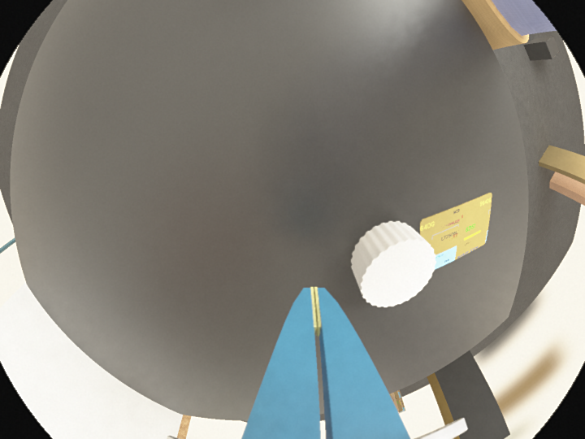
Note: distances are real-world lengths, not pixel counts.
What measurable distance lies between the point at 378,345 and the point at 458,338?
177 mm

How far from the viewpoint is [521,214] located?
12.0 cm

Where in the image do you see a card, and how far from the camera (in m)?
[457, 229], 0.126 m

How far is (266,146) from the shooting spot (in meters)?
0.106

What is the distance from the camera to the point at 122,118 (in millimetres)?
93

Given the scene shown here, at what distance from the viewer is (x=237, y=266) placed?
5.42 inches

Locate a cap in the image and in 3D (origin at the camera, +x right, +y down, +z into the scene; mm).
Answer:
[392,263], at (58, 26, 106)

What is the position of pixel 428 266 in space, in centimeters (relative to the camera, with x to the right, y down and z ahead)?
(8.8, 3.0, 10.8)

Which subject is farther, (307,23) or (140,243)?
(140,243)

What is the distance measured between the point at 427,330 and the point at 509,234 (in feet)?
0.493

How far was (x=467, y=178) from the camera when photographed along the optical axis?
0.110 metres

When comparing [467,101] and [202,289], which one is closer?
[467,101]

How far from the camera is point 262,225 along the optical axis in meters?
0.125

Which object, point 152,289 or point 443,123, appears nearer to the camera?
point 443,123

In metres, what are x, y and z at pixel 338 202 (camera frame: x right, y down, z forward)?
(0.028, -0.010, 0.119)

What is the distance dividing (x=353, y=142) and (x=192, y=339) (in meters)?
0.245

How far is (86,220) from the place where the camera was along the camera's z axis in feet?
0.407

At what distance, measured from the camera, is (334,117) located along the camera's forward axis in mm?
99

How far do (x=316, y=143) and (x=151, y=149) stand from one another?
0.105 meters
